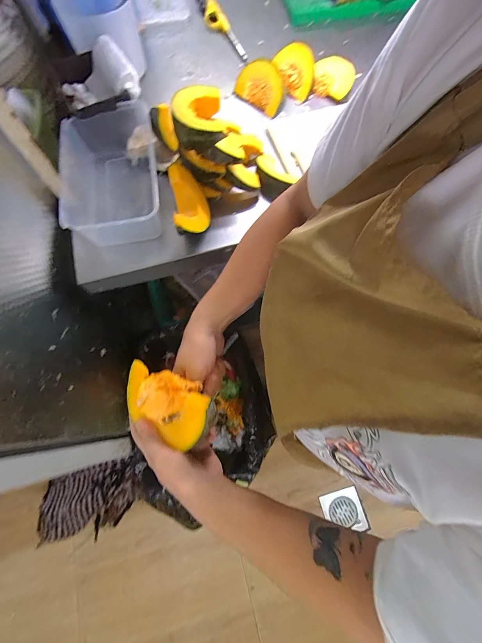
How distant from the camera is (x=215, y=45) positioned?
2.483ft

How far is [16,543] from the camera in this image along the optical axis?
111.5cm

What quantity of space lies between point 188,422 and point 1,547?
1407 millimetres

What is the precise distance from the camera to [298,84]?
662 millimetres

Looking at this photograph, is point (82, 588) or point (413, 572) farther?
point (82, 588)

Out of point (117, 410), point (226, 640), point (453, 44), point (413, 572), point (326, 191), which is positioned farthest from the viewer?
point (226, 640)

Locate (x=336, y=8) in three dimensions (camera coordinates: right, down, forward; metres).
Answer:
(0.262, -0.862, 0.789)

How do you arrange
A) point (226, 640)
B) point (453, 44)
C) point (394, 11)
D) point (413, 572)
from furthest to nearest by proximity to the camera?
1. point (226, 640)
2. point (394, 11)
3. point (413, 572)
4. point (453, 44)

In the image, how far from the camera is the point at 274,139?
0.624m

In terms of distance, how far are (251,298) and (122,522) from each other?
118.3 centimetres

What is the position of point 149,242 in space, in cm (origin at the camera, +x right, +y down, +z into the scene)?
(-17.1, -14.7, 53.4)

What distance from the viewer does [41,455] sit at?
403 mm

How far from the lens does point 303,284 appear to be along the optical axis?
0.266 meters

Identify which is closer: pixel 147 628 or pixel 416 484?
pixel 416 484

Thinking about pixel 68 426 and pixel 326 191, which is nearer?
pixel 326 191

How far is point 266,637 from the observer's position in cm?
97.6

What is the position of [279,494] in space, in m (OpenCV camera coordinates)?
(0.148, 0.657, 1.091)

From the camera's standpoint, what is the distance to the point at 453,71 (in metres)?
0.159

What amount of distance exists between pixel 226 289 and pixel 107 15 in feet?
2.724

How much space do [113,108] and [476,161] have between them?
0.629 m

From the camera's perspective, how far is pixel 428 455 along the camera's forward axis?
0.169 meters

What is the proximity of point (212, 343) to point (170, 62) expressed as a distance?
31.22 inches

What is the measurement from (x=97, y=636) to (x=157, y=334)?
109.7 cm
